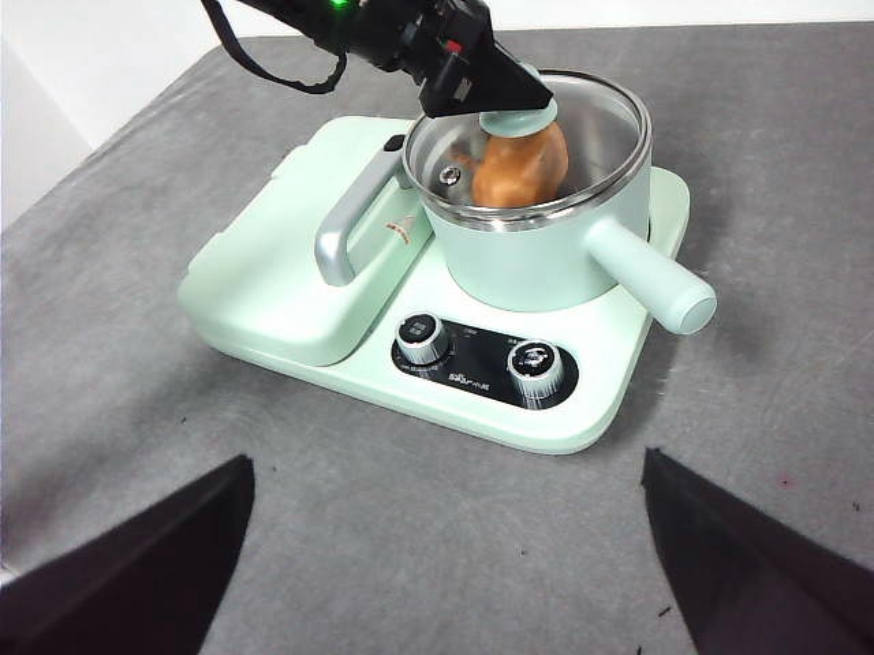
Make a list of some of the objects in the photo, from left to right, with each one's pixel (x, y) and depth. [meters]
1. mint green electric cooker: [363, 266], 0.456 m
2. brown potato: [519, 171], 0.411 m
3. mint green cooking pot: [570, 250], 0.380 m

